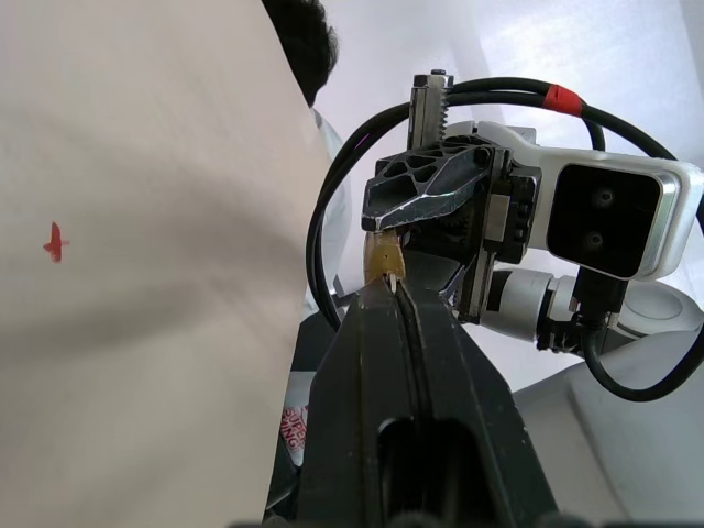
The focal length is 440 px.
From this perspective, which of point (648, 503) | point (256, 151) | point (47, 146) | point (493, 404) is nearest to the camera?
point (493, 404)

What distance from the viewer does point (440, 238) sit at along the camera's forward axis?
17.6cm

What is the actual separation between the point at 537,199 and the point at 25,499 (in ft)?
0.64

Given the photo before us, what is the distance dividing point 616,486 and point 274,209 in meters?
0.30

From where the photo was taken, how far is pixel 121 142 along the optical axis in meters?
0.20

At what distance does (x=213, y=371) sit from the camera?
0.22 meters

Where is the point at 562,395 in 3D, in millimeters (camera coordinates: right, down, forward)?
(138, 86, 283)

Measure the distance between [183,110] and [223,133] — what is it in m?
0.05

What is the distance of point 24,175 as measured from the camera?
0.15 meters

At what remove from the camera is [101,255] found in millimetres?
171

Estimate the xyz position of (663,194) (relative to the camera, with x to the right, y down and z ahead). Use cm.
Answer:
(10.6, -2.4, 14.6)

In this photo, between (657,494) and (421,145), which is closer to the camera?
(421,145)

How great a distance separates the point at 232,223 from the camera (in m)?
0.29

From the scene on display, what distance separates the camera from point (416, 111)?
0.538ft

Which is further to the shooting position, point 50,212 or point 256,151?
point 256,151

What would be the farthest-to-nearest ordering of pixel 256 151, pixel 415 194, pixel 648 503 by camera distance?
1. pixel 256 151
2. pixel 648 503
3. pixel 415 194

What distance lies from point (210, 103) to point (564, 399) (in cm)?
31.8

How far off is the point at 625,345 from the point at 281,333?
0.798ft

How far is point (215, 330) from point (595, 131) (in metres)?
0.21

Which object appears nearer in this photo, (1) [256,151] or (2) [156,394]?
(2) [156,394]

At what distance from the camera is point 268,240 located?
341mm

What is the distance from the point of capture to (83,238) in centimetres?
16.5

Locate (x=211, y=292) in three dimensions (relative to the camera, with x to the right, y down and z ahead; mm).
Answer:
(-77, 15, 239)
